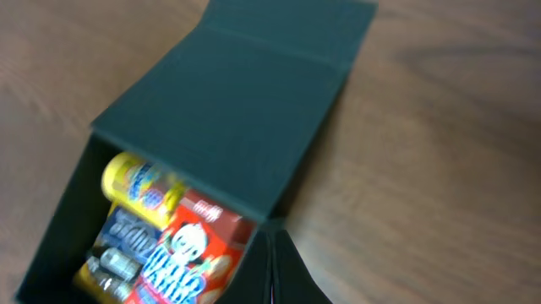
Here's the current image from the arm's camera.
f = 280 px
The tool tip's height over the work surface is 187 mm.
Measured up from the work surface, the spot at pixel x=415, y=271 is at 0 mm.
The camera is 282 mm above the work surface.
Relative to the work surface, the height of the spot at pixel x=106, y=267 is 60 mm.
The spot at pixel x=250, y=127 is 49 mm above the work surface.
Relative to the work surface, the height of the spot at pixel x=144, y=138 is 76 mm.
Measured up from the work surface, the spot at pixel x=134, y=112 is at 69 mm.
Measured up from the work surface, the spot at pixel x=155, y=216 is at 67 mm.
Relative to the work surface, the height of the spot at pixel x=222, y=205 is 79 mm.
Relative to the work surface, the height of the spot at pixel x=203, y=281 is 88 mm.
